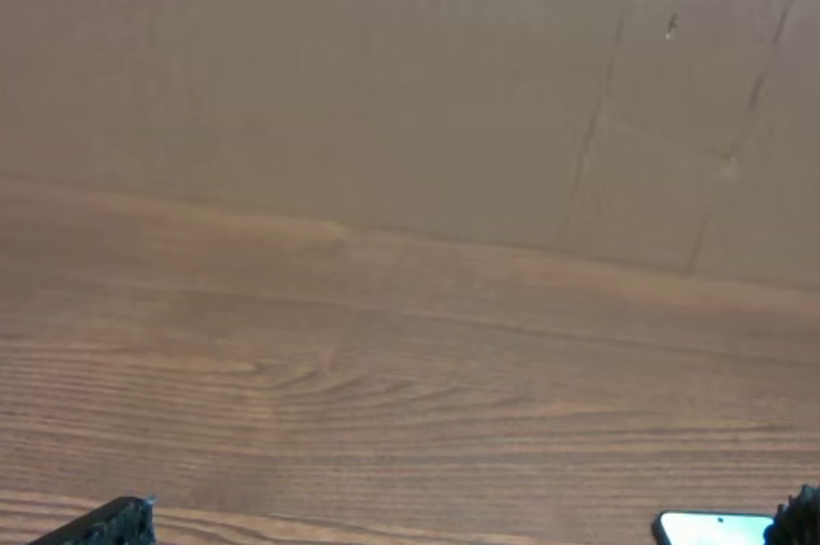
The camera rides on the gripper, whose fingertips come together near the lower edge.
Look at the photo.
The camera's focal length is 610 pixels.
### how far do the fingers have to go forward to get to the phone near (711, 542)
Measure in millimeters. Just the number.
159

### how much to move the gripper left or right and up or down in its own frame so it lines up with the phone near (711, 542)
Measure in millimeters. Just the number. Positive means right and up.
[138, -171]

